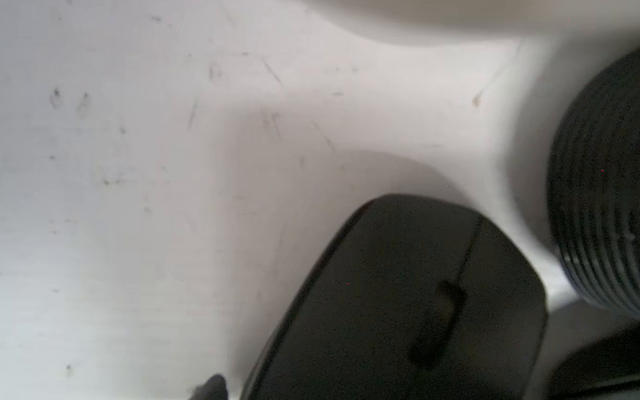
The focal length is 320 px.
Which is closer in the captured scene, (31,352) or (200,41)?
(200,41)

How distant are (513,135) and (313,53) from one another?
5.2 centimetres

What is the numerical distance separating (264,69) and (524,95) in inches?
2.46

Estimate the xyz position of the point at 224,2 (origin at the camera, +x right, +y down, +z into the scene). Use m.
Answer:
(-0.022, -0.043, 0.079)

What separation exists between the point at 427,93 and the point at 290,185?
0.04 meters

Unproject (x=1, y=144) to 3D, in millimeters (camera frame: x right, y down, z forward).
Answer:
(-86, -14, 96)

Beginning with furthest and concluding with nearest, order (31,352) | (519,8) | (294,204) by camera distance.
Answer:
(31,352) > (294,204) > (519,8)

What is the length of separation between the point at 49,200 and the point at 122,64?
0.142 feet

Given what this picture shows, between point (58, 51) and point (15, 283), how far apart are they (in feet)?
0.22

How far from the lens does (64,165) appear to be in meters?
0.10

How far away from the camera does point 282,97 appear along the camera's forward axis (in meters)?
0.08

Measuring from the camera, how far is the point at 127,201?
0.310 ft

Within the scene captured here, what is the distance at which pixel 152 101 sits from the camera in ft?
0.29

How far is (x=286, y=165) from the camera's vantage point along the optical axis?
85 millimetres

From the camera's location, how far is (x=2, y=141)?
0.10 metres

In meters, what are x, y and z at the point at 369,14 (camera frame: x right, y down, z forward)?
(0.011, -0.039, 0.072)

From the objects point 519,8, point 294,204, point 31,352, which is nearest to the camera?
point 519,8

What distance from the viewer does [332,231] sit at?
88mm

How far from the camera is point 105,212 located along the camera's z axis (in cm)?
9.6

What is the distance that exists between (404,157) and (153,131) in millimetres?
65

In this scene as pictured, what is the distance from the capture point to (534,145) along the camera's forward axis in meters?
0.07

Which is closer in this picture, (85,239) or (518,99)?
(518,99)

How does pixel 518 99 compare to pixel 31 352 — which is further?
pixel 31 352
